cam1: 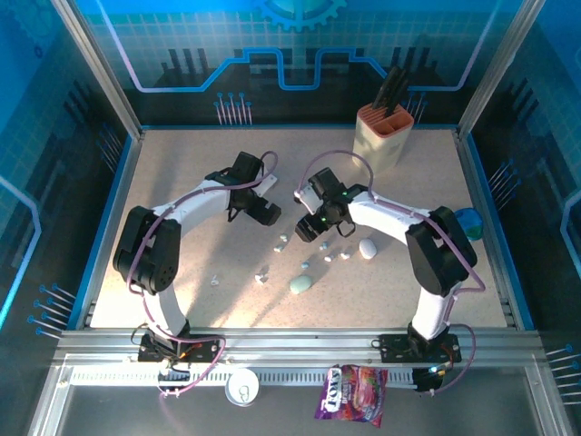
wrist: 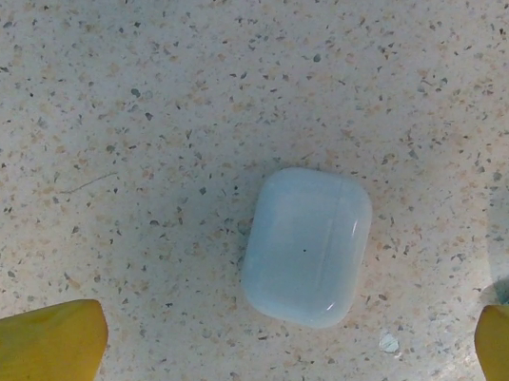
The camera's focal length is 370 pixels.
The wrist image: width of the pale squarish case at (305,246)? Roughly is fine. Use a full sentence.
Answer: The width across the pale squarish case at (305,246) works out to 2 in.
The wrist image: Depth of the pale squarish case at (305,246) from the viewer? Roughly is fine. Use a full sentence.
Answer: The depth of the pale squarish case at (305,246) is 5 in.
